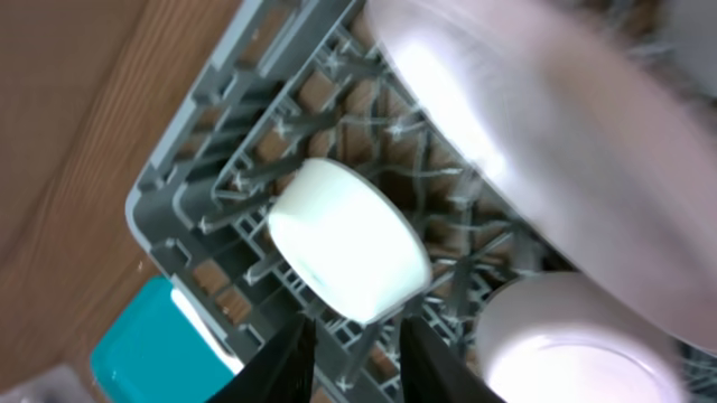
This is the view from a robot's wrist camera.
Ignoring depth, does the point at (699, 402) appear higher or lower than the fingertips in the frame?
lower

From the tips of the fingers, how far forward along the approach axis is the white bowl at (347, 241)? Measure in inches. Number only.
5.0

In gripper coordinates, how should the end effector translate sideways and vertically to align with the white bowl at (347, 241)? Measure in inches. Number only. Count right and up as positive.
[-0.2, -1.9]

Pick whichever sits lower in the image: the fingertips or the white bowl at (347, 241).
the fingertips

